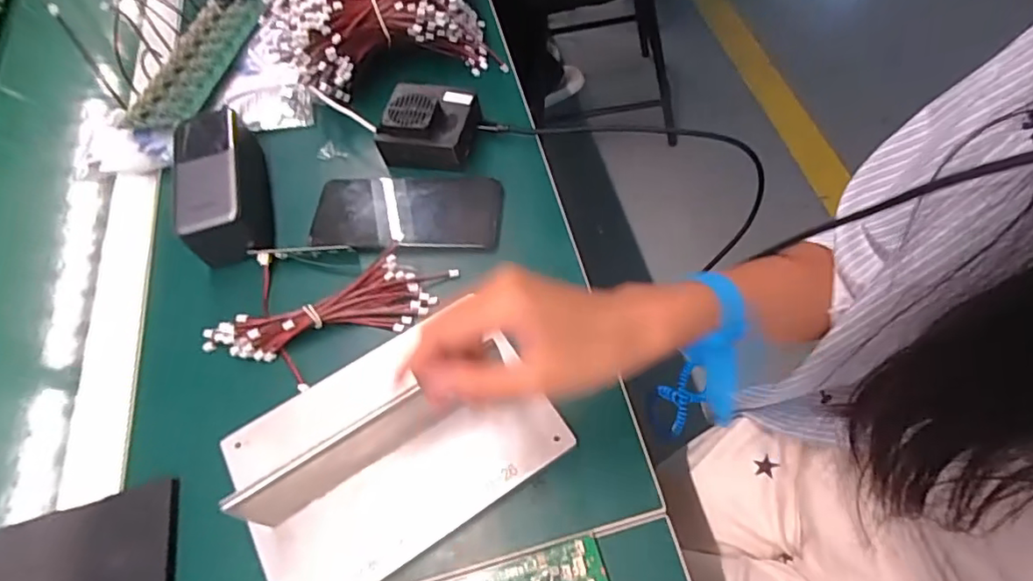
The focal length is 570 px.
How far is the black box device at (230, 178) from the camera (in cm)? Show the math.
Edges: (212, 110), (228, 266)
Physical span: about 13.4 cm
Apparent span = sqrt((228 - 212)^2 + (266 - 110)^2) = 157 px
Distance from the camera = focal length * physical span / apparent span = 570 * 13.4 / 157 = 48.6 cm
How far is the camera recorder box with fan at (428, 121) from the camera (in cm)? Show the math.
Edges: (376, 128), (477, 127)
Physical span: about 9.0 cm
Apparent span = sqrt((477 - 376)^2 + (128 - 127)^2) = 101 px
Distance from the camera = focal length * physical span / apparent span = 570 * 9.0 / 101 = 50.8 cm
